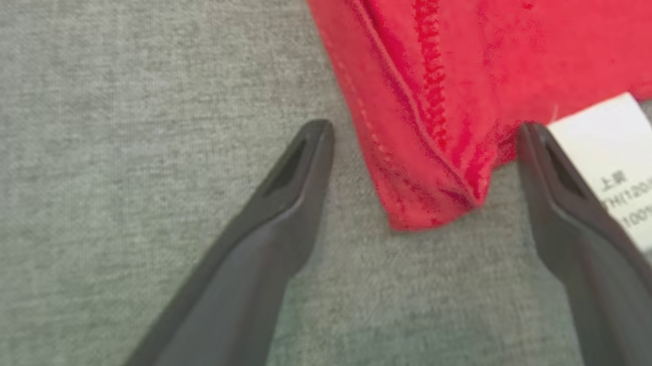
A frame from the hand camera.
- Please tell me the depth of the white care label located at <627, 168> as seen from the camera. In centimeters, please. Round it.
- Roughly 9 centimeters.
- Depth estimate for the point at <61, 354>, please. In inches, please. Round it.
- Close to 4 inches.
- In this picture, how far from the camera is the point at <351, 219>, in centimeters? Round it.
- Somewhere near 10 centimeters.
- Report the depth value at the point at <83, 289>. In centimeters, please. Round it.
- It's about 10 centimeters away.
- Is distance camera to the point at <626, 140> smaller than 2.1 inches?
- No
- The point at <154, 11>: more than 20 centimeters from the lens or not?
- No
